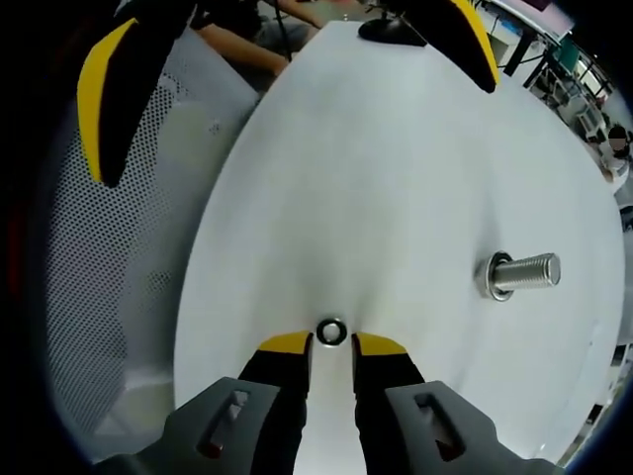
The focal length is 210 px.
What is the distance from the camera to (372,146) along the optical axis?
0.147m

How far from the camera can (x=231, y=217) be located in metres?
0.141

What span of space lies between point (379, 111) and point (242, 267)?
0.169m

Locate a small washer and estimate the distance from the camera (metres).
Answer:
(330, 332), 0.121 metres

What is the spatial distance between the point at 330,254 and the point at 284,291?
0.037m

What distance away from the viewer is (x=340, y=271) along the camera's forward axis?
0.423ft

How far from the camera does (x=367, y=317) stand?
0.400ft

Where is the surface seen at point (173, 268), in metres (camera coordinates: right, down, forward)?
(-0.125, 0.022, 0.142)

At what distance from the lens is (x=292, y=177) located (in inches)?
5.69

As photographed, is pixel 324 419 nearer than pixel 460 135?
Yes

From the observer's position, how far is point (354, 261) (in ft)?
0.426

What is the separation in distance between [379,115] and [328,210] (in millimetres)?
101

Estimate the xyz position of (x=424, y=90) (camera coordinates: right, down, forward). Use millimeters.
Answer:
(107, -161, 161)

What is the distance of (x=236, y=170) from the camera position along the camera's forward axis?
0.490 ft

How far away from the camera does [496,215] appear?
130 mm

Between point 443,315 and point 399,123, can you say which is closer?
point 443,315

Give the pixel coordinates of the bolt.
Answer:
(519, 272)

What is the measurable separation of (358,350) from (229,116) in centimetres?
20.4

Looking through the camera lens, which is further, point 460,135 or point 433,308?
point 460,135
